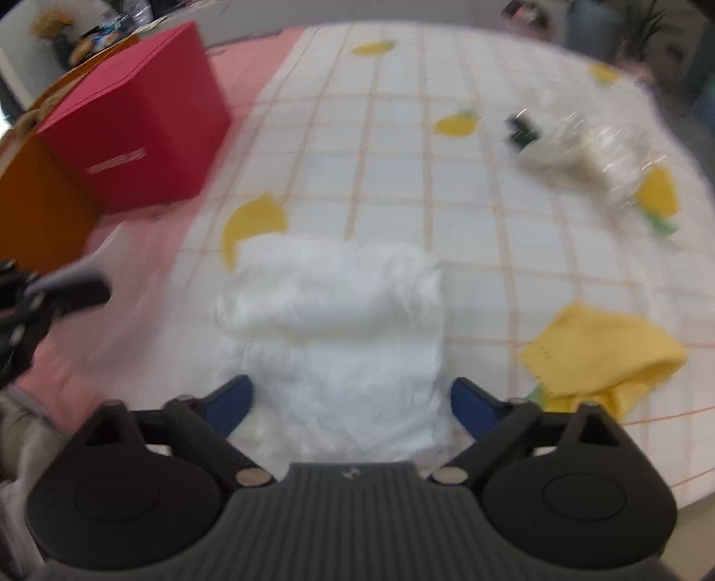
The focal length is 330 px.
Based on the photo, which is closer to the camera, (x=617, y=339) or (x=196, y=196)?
(x=617, y=339)

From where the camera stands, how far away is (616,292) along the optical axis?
0.172 m

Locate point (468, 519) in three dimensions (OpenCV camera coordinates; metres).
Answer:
(0.019, 0.036, 0.044)

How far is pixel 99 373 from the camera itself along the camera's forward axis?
181 mm

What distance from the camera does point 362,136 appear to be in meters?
0.247

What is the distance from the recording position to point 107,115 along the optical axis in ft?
0.511

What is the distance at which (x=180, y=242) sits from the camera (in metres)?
0.219

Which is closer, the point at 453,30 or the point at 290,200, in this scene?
the point at 290,200

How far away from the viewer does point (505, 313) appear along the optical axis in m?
0.175

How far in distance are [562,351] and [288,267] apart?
0.499 ft

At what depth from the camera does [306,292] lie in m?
0.139

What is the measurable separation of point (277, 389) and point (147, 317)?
5.02 inches

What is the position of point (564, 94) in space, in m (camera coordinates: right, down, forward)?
(0.238, -0.232, 0.267)

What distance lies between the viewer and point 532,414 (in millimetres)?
80

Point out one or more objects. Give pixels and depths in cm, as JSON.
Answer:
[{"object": "white crumpled bag", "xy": [340, 322], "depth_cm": 13.1}]

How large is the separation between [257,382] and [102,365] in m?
0.147

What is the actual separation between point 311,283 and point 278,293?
0.015 m

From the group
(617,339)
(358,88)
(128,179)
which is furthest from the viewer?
(358,88)
